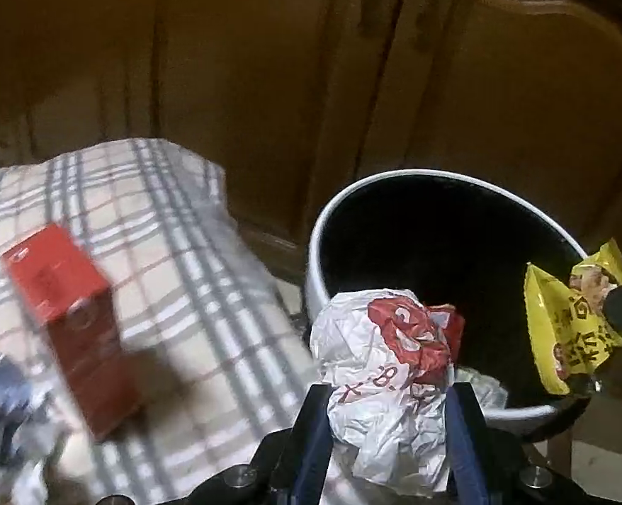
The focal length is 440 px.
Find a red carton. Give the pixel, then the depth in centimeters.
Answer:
(71, 338), 13.5 centimeters

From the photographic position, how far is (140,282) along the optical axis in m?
0.24

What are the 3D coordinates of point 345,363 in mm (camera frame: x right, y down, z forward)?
(9, 29, 111)

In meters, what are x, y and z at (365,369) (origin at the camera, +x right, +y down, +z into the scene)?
(0.014, 0.030, 0.109)

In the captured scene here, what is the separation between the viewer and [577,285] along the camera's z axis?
0.545ft

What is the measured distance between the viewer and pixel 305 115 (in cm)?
64.1

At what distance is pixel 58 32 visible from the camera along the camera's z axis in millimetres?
692

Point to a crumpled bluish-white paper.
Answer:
(1,451)

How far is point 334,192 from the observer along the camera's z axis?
71.1cm

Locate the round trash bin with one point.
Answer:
(337, 231)

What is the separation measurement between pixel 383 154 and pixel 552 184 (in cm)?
25.5

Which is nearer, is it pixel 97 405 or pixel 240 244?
pixel 97 405

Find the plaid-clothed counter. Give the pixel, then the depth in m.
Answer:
(181, 260), 0.249 m

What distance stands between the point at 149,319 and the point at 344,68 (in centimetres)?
47.0

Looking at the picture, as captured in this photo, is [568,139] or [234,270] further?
[568,139]

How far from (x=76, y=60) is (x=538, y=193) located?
2.872 feet

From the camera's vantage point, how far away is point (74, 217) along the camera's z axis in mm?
271

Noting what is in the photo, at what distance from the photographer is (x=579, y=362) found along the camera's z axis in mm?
147

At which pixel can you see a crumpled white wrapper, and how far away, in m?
(390, 380), 0.106 m

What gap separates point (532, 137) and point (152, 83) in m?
0.62

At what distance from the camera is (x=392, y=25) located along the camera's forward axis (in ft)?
1.68

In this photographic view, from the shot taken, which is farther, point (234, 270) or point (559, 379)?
point (234, 270)
